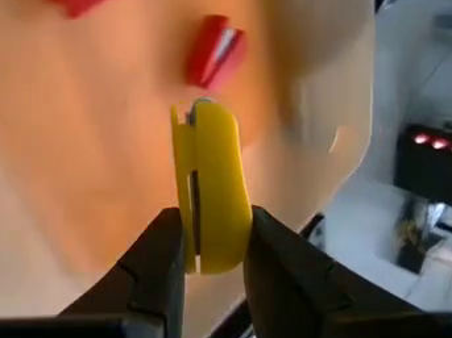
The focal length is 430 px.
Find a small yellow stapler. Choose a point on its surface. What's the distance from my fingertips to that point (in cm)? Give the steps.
Where the fingertips would meet: at (218, 225), depth ~ 10.9 cm
Small yellow stapler: at (211, 190), depth ~ 9.4 cm
Forward = object depth - fingertip depth = 9.4 - 10.9 = -1.5 cm
Right of the fingertips ~ -0.3 cm
Down from the fingertips ~ -1.0 cm
Distance = sqrt(forward**2 + right**2 + down**2) = sqrt((-1.5)**2 + (-0.3)**2 + (-1.0)**2) = 1.8 cm
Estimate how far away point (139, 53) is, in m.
0.213
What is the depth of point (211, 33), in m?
0.231
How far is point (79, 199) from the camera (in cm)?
21.8
